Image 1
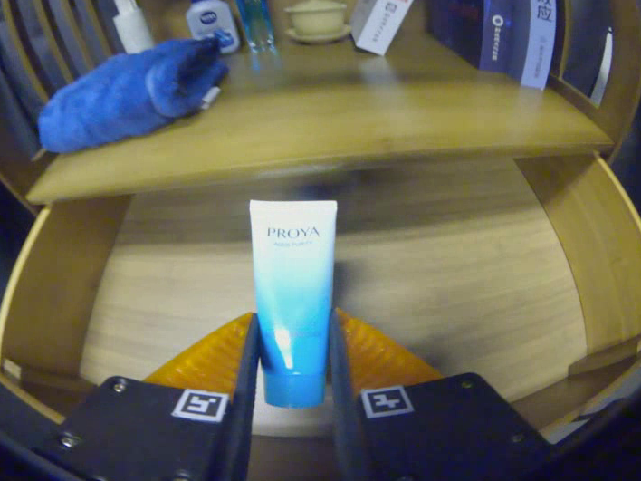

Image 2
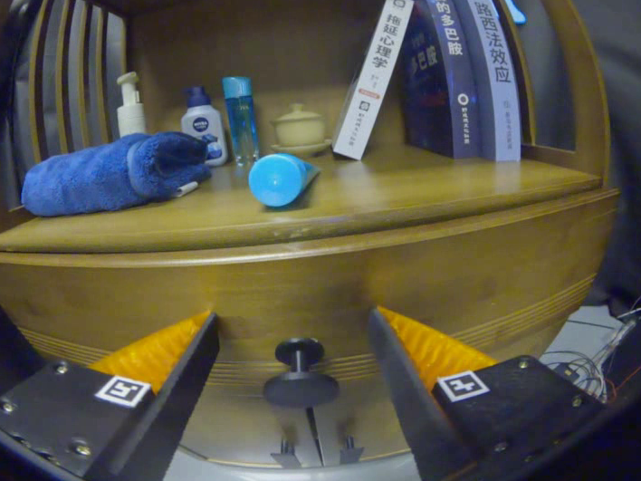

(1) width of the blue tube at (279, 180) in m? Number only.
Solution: 0.036
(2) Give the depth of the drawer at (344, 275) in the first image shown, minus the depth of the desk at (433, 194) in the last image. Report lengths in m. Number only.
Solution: 0.071
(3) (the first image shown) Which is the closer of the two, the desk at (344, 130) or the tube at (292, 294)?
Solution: tube
